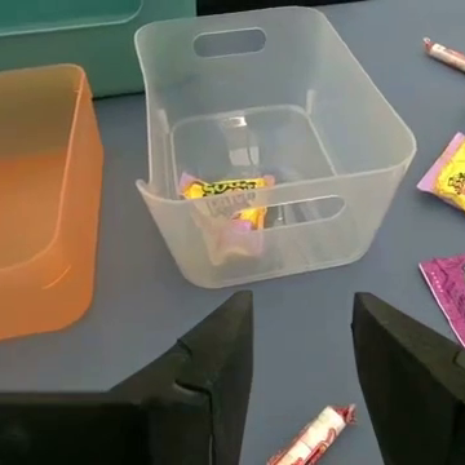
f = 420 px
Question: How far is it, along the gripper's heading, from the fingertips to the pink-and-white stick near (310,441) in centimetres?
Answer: 4.6

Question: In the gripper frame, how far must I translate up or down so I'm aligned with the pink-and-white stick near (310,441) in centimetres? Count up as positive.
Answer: -9.5

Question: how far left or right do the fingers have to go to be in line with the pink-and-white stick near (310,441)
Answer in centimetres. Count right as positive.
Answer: 0.9

